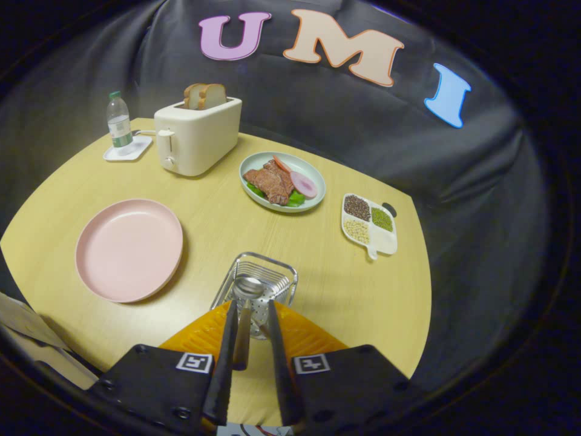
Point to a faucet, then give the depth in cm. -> I can't tell, because I don't see any faucet.
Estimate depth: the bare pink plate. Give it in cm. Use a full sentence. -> The bare pink plate has a depth from the camera of 24.5 centimeters.
